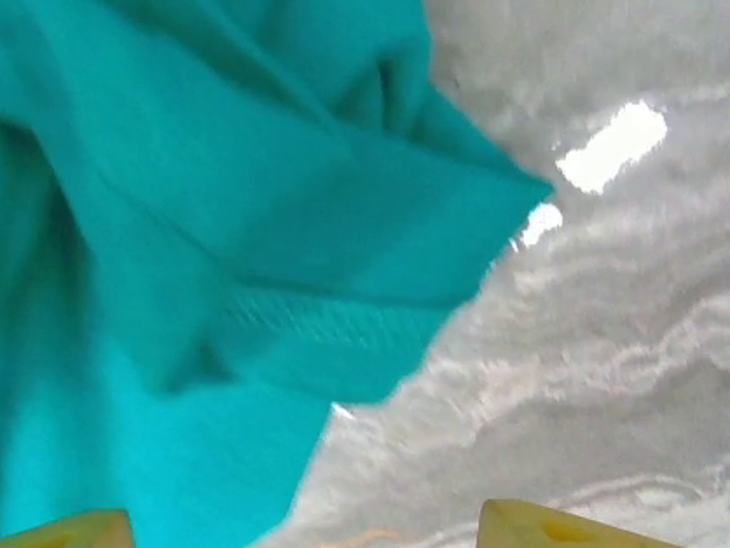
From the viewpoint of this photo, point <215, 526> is 134 mm away.
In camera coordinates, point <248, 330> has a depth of 109 mm.
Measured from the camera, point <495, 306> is 130 mm away.
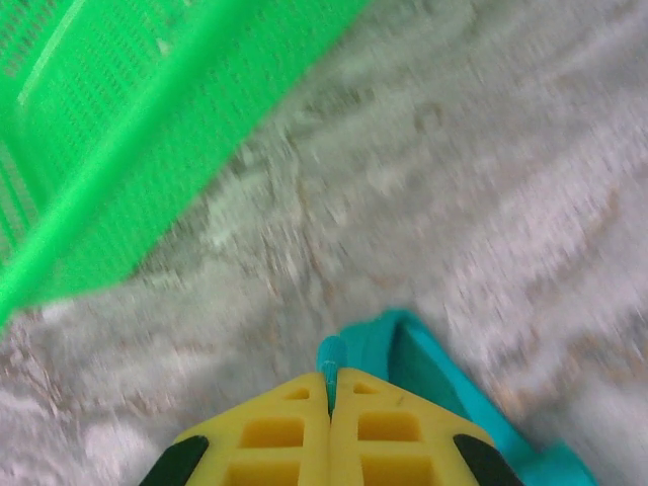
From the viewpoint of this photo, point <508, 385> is 167 mm away.
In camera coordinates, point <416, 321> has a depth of 185 mm.
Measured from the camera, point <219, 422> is 69 mm away.
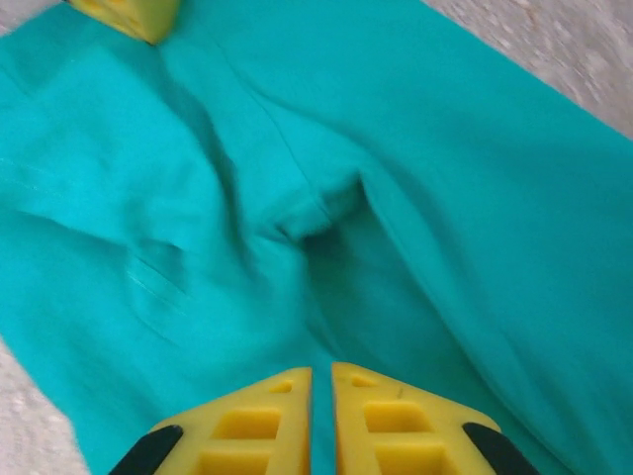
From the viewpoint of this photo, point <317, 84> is 161 mm away.
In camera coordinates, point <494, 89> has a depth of 152 mm.
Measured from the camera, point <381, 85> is 159 mm away.
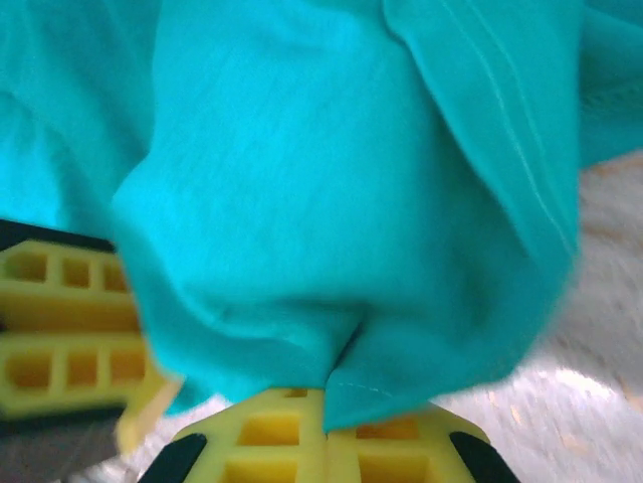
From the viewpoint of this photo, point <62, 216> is 182 mm away.
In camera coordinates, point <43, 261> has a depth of 116 mm.
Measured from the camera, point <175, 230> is 100 mm away.
